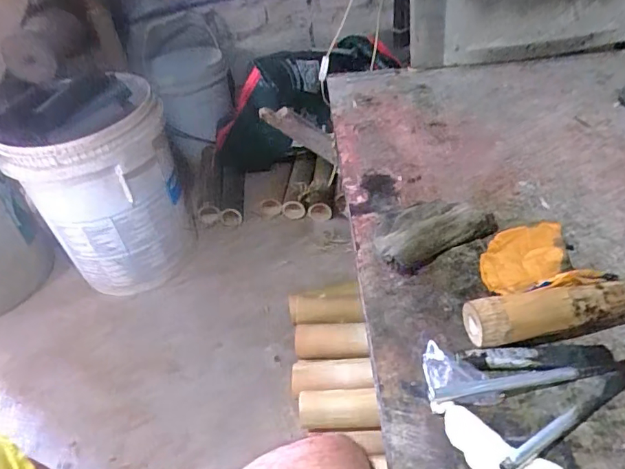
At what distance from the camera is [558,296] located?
519 mm

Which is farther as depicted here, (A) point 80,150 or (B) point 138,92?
(B) point 138,92

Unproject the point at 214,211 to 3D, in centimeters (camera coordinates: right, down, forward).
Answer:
(-30.3, -7.2, 155.5)

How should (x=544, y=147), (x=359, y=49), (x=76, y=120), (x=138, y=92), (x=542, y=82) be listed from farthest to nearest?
(x=359, y=49)
(x=138, y=92)
(x=76, y=120)
(x=542, y=82)
(x=544, y=147)

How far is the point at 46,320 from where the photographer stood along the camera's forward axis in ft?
4.314

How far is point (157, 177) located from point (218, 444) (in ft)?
2.080

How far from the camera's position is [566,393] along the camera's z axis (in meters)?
0.479

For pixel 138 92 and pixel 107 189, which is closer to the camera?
pixel 107 189

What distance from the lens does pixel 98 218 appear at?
1197 millimetres

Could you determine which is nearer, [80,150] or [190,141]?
[80,150]

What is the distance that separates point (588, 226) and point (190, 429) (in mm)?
849

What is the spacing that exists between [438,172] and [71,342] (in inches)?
40.09

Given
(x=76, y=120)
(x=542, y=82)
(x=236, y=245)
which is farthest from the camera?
(x=236, y=245)

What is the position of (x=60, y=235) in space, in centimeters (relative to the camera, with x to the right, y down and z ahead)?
(-65.0, 0.2, 130.3)

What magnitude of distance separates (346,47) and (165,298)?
1.055 metres

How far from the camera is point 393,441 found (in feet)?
1.515

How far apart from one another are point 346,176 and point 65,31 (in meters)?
0.815

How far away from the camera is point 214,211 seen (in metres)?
1.554

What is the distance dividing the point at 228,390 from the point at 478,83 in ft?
2.830

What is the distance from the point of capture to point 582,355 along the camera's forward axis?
50.6cm

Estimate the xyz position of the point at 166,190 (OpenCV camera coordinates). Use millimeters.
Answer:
(-374, -112, 1284)

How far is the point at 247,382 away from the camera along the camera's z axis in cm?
115.1

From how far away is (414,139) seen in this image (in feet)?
2.886
